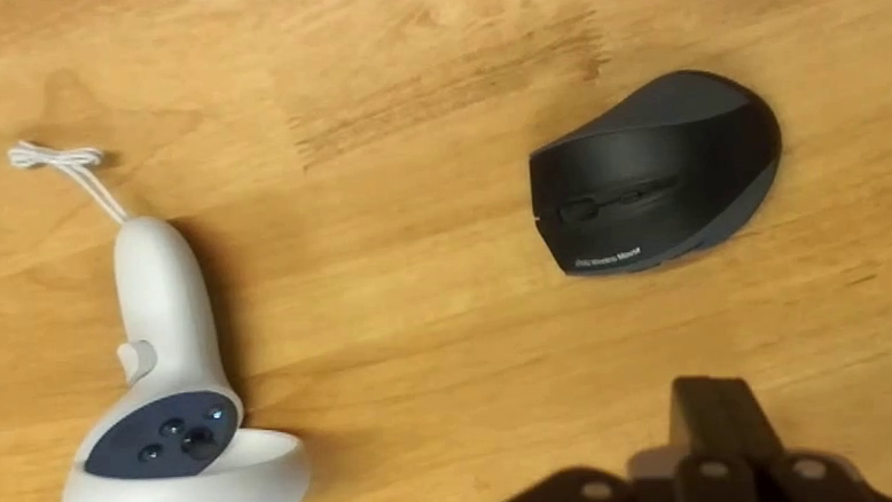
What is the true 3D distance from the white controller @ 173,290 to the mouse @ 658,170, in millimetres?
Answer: 203 mm
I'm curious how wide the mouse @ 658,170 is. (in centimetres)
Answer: 6.6 cm
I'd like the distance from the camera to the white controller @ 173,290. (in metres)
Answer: 0.347 m
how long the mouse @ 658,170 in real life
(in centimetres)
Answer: 10.2 cm
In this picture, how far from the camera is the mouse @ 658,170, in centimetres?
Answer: 31.9 cm
